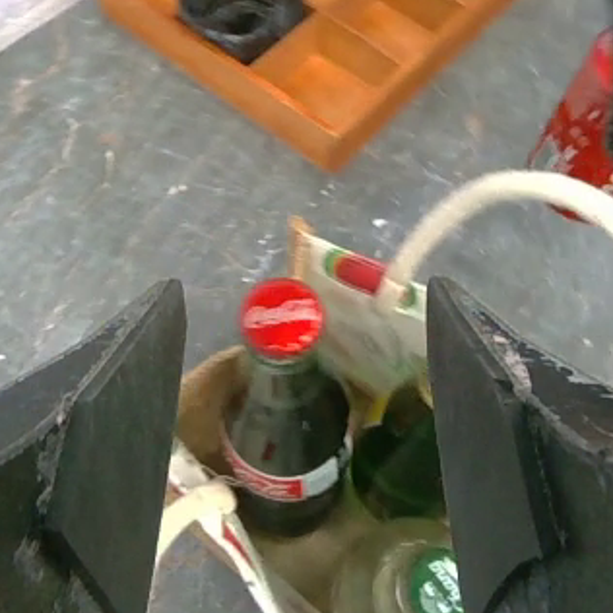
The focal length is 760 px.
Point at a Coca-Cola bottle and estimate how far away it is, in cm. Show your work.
Pixel: (288, 443)
Edges: (229, 408), (348, 408)
Apparent span = 348 − 229 = 119 px
Real span ≈ 4.8 cm
Depth = focal length × real span ÷ apparent span = 760 × 4.8 ÷ 119 = 30.7 cm
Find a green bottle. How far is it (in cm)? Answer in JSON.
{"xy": [394, 466], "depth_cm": 34.9}
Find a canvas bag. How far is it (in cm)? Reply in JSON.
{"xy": [373, 301], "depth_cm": 37.0}
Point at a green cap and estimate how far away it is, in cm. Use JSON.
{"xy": [433, 573], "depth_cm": 26.6}
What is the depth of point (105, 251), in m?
0.525
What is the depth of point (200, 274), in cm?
51.8
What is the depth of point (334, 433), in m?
0.304
